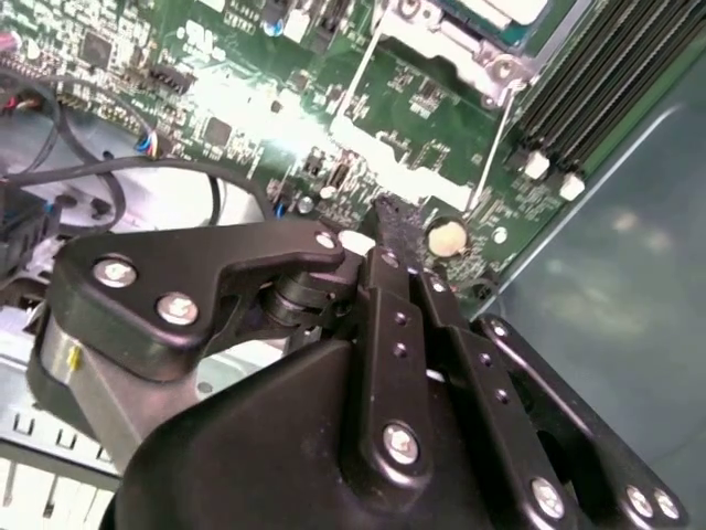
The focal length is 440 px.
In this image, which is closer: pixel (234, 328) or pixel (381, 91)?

pixel (234, 328)

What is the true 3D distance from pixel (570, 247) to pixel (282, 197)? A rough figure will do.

about 14 centimetres

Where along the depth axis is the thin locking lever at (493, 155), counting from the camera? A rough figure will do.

about 20 centimetres

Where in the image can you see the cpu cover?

(441, 50)

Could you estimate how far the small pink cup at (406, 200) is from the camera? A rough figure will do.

I can't tell, because I don't see any small pink cup.

